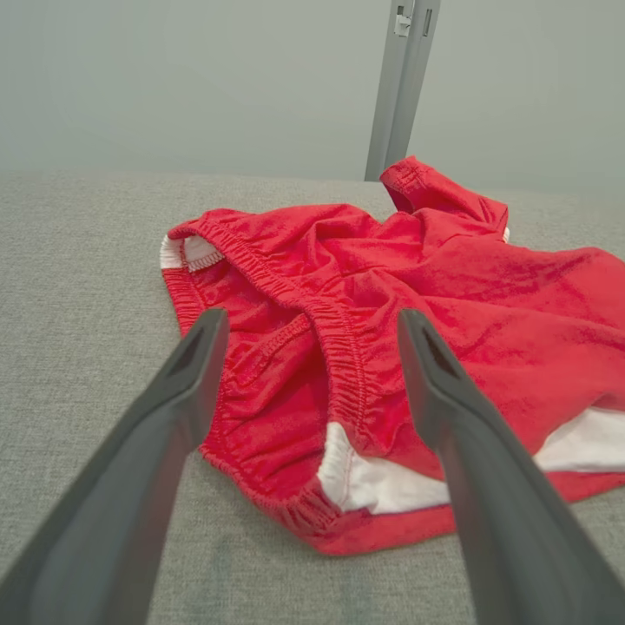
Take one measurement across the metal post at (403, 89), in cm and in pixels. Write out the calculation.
True size ≈ 6.3 cm
Opposite edges: (378, 86), (419, 92)
Apparent size = √((419 - 378)² + (92 - 86)²) = 41 px
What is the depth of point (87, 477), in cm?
6.5
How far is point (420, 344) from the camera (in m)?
0.10
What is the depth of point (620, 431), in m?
0.19
